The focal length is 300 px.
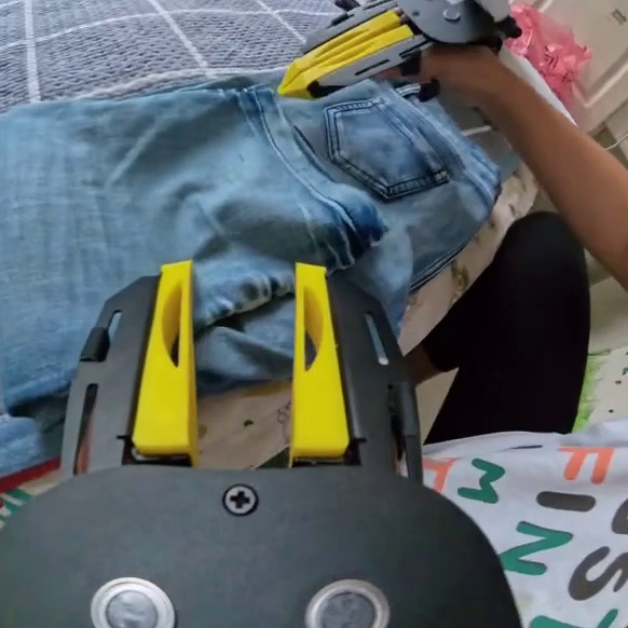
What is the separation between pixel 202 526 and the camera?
46mm

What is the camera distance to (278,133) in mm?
222

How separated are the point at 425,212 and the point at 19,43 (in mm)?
492

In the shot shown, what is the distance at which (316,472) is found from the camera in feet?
0.19

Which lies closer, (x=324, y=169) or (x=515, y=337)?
(x=324, y=169)

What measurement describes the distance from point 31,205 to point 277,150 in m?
0.18

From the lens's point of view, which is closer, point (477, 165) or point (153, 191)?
point (153, 191)

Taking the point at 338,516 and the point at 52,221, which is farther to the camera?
the point at 52,221

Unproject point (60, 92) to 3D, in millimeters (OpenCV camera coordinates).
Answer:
(-219, -195, 158)

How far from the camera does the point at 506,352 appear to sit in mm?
351

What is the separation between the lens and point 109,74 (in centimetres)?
18.4

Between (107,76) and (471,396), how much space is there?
0.56 metres

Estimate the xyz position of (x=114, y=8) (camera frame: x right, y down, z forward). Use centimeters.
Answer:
(-23.9, -39.7, 20.1)

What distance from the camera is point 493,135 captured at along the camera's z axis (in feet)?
1.54

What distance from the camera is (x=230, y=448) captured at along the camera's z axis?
182mm

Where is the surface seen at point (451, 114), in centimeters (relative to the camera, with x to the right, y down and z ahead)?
(24.8, -31.4, 41.9)

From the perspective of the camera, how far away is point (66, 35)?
0.548 ft

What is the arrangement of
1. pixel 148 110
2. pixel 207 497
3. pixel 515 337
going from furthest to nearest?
1. pixel 515 337
2. pixel 148 110
3. pixel 207 497

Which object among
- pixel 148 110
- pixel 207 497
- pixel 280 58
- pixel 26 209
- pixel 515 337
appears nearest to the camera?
pixel 207 497

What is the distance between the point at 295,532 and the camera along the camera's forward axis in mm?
49

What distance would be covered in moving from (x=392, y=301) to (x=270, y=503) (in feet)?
0.56

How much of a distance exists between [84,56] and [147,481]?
0.38 m

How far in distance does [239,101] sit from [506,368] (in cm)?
41.1
